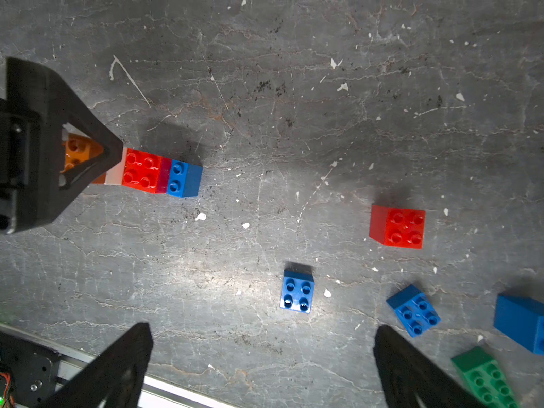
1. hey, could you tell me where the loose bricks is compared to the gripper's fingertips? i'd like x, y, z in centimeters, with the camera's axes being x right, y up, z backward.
(3.1, -3.1, -13.5)
